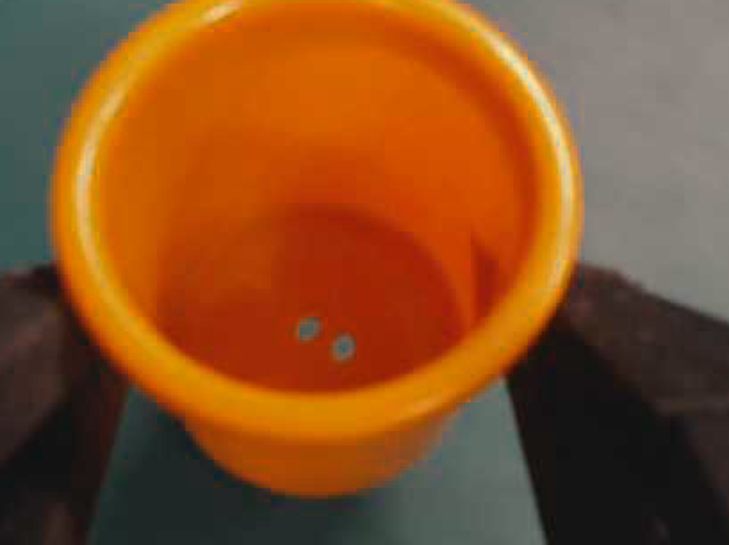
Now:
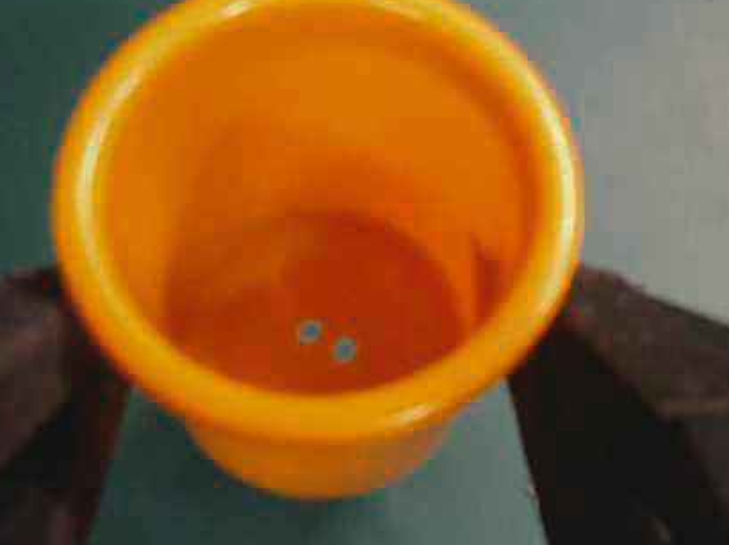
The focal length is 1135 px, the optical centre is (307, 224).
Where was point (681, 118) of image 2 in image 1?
hidden
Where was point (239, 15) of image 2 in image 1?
moved
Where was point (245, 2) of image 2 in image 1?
moved
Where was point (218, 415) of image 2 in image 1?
moved
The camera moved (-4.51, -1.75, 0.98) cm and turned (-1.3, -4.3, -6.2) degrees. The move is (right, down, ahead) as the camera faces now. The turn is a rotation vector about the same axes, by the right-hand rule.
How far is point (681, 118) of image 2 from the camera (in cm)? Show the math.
Same point in image 1: hidden, so can't triangulate
Depth by eye: about 20.1 cm
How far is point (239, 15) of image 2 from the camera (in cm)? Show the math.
Same point in image 1: it moved, so can't triangulate
Depth by eye: about 12.2 cm
